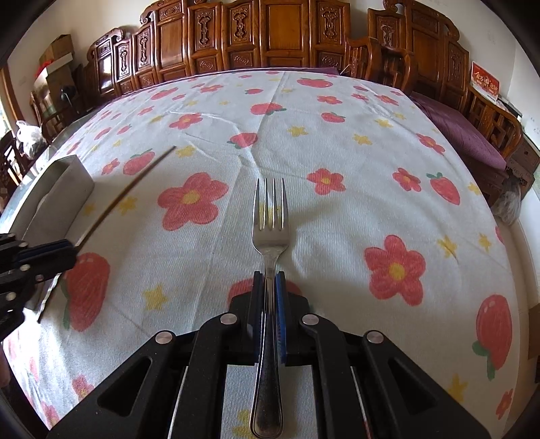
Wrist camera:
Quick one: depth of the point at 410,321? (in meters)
0.106 meters, roughly.
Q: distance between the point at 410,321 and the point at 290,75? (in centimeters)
It comes to 52.5 centimeters.
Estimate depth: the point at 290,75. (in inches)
Somewhere near 15.9 inches.
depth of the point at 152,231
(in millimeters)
That's 159 millimeters.
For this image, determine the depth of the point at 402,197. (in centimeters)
I'd say 16.7 centimeters.
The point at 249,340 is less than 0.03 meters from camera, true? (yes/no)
No.
